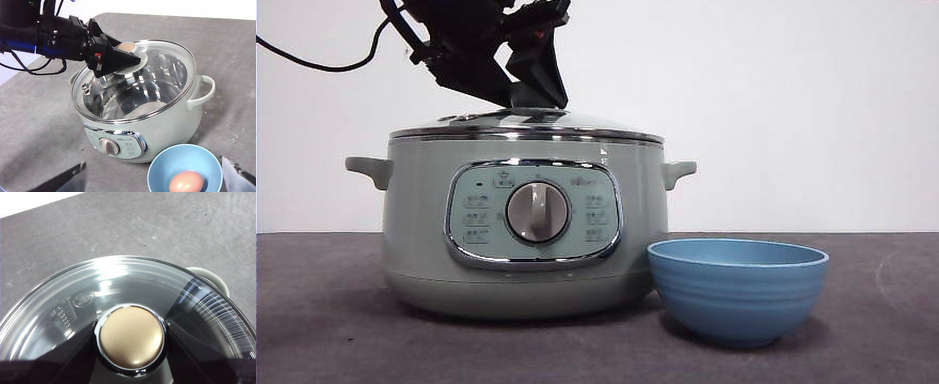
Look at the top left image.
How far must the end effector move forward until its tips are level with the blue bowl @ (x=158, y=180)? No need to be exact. 22 centimetres forward.
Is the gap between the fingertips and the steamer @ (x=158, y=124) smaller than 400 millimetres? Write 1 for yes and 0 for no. 1
